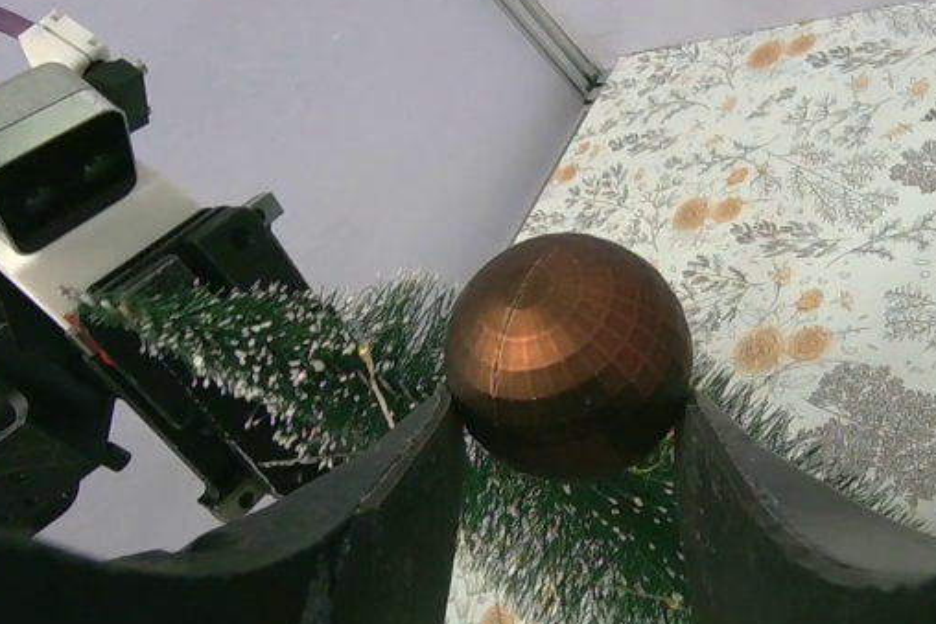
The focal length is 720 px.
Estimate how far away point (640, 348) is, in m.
0.125
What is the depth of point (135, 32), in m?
0.650
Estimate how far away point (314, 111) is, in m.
0.766
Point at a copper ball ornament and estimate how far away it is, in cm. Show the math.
Pixel: (568, 358)
Opposite edges: (444, 358), (691, 358)
Size in the image = 691 - 444 = 247 px
Real size ~ 4.5 cm
Depth = focal length * real size / size in the image = 720 * 4.5 / 247 = 13.1 cm
